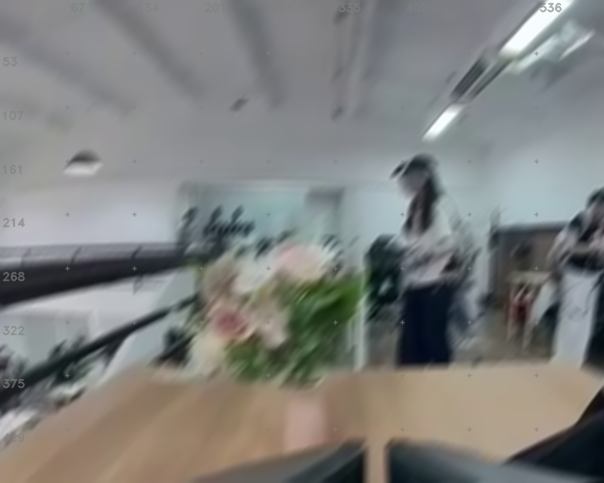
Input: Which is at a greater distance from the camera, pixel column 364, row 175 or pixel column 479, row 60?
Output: Pixel column 364, row 175.
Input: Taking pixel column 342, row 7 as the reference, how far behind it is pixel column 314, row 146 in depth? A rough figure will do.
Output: 2.7 meters.
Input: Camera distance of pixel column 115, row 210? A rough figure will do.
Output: 5.7 meters.
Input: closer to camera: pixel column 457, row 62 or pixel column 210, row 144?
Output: Pixel column 457, row 62.
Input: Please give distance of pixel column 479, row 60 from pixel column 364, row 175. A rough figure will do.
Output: 3.0 meters.
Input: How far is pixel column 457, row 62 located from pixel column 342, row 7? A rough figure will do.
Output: 1.6 meters.
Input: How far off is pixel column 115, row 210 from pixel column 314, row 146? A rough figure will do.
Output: 3.6 meters.
